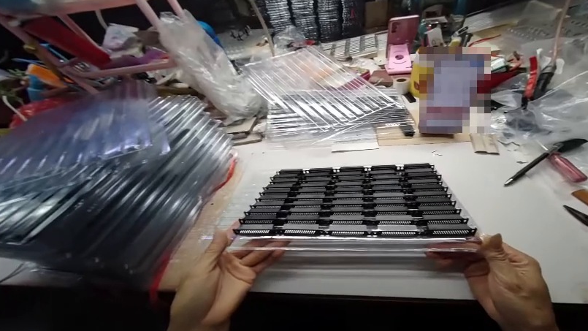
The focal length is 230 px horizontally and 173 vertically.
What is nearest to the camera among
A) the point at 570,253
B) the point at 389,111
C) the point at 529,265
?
the point at 529,265

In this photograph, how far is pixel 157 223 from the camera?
35.9 cm

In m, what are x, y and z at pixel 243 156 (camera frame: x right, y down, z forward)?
(-0.106, -0.023, 0.527)

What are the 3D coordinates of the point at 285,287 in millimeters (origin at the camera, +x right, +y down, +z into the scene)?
(-10, 201, 272)

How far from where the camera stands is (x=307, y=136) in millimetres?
520

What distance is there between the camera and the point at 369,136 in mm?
485

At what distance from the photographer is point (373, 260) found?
9.53 inches

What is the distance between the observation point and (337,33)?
2.470 metres

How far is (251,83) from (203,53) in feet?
0.432

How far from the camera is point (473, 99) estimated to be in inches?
15.54

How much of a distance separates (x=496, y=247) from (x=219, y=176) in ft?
1.499

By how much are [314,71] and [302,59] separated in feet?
0.219

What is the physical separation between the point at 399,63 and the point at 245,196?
64.8cm

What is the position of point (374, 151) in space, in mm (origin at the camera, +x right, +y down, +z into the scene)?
(156, -38, 428)

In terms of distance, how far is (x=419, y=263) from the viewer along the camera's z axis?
0.233m

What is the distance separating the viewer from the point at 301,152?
1.607ft

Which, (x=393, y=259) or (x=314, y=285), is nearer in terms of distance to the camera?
(x=393, y=259)

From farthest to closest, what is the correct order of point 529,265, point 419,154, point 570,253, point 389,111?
point 389,111 > point 419,154 > point 570,253 > point 529,265

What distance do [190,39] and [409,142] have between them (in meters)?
0.571

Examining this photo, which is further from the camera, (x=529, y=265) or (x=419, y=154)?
(x=419, y=154)

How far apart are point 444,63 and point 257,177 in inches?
18.28

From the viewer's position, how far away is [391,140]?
449 millimetres

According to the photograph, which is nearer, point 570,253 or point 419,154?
point 570,253
